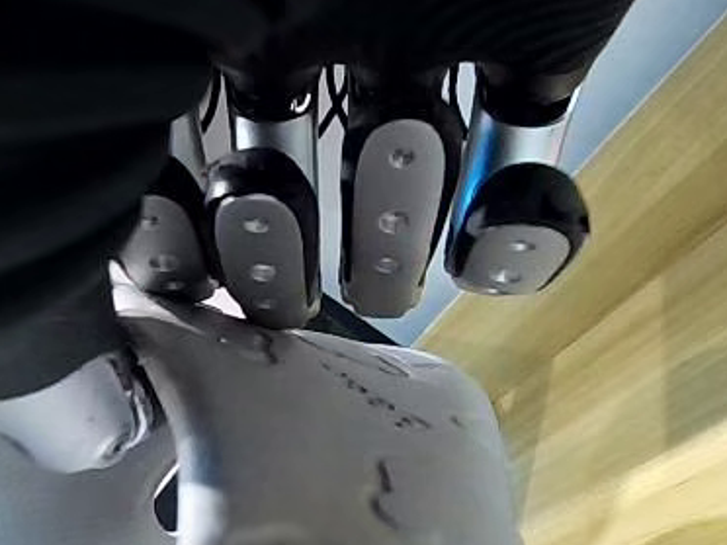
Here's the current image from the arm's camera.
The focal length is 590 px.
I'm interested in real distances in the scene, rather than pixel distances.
Now find how far the point at (253, 319) is from the point at (284, 370). Tell me briefly.
=> approx 1.3 cm
I want to know how far the point at (337, 372) is from the camera. Tell me briefly.
=> Around 11.1 cm.
Which is at a greater distance from the camera, the point at (440, 81) or the point at (299, 301)? Answer in a sentence.
=> The point at (299, 301) is the more distant one.
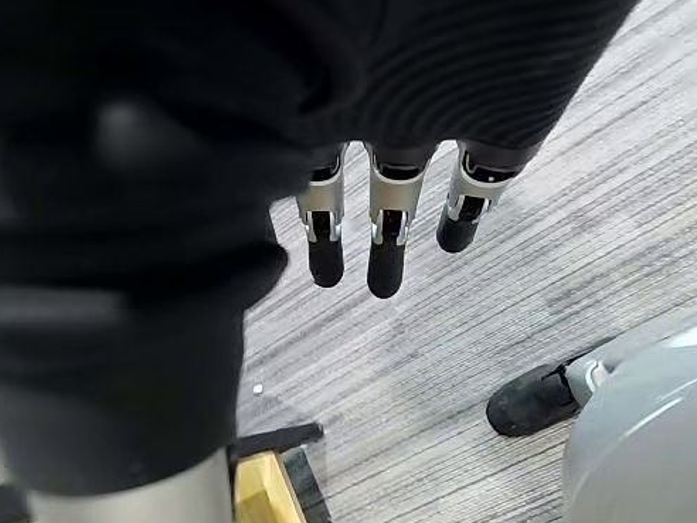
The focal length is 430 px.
Now find how far the point at (286, 481) is from the floor seen at (592, 158). Tell me briefly.
=> approx 52.2 cm
I want to know how far the point at (584, 277) is from the camera. Tell me briefly.
=> Around 48.0 cm.
Which is at a greater distance from the camera, the point at (276, 413) or the floor seen at (592, 158)? Answer in a sentence.
=> The point at (276, 413) is the more distant one.
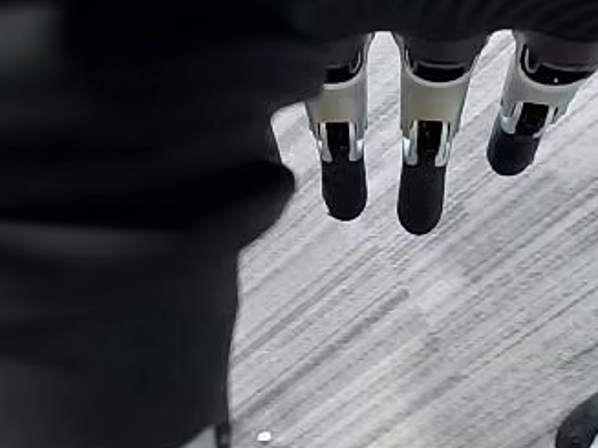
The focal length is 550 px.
Now find how far the point at (373, 236) is from the point at (386, 372). Tell me briefly.
=> approx 14.7 cm
I want to know how far the point at (342, 172) is from the camera. Tell me briefly.
=> Around 16.7 cm.
Which is at a greater distance from the camera, the point at (373, 236) or the point at (523, 152)? Answer in a sentence.
=> The point at (373, 236) is the more distant one.
